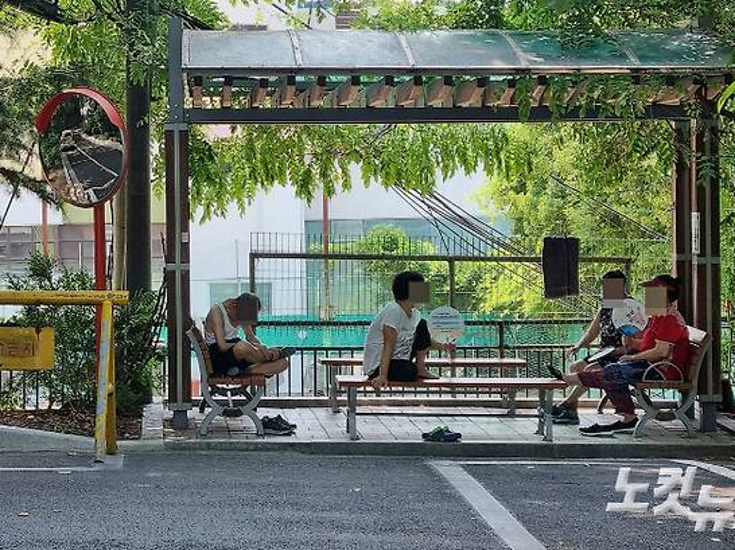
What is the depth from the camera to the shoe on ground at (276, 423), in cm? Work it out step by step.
Edge pixels: (262, 425), (295, 425)
Real size across the view ≈ 30.9 cm
Size in the image = 295 - 262 = 33 px
Focal length ≈ 1310 px
Distance from the camera = focal length · real size / size in the image = 1310 · 30.9 / 33 = 1226.6 cm
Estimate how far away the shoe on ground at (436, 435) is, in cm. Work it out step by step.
Edge pixels: (421, 433), (451, 433)
Real size across the view ≈ 27.4 cm
Size in the image = 451 - 421 = 30 px
Distance from the camera = focal length · real size / size in the image = 1310 · 27.4 / 30 = 1196.5 cm
